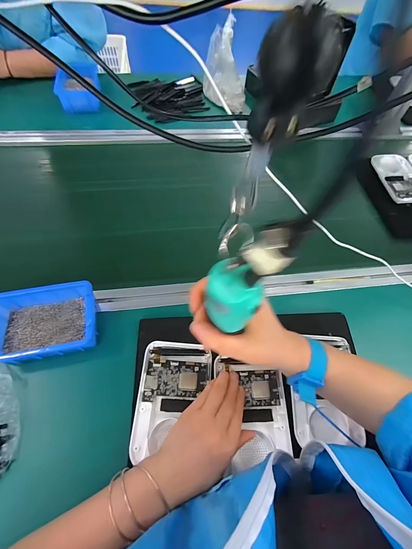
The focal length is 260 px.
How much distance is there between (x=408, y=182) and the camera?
0.592 m

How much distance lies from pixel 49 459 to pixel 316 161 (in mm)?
787

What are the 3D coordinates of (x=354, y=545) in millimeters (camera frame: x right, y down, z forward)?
(116, 211, 196)

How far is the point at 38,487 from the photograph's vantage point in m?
0.413

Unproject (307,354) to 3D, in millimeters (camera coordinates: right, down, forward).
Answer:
(107, 85, 271)

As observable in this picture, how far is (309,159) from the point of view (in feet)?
2.001

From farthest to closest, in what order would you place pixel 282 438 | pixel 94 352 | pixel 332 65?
pixel 332 65
pixel 94 352
pixel 282 438

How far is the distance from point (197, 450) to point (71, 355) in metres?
0.242

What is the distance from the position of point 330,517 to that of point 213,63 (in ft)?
2.957

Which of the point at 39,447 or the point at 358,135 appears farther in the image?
the point at 358,135

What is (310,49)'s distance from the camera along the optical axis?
0.604 metres

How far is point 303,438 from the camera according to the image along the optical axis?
33.7 cm

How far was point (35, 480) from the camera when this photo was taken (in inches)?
16.18

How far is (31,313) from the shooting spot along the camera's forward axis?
412 mm

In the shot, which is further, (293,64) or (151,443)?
(293,64)

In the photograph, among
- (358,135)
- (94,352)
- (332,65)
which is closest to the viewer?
(94,352)

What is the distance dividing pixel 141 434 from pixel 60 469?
0.246 m

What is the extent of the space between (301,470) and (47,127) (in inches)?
44.56

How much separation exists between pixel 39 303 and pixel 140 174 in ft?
1.846

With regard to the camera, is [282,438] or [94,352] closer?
[282,438]

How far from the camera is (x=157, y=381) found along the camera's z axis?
0.365 metres

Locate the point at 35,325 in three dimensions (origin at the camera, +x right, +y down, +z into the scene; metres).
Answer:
(-0.256, 0.077, 0.400)

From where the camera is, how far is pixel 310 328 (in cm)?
45.9
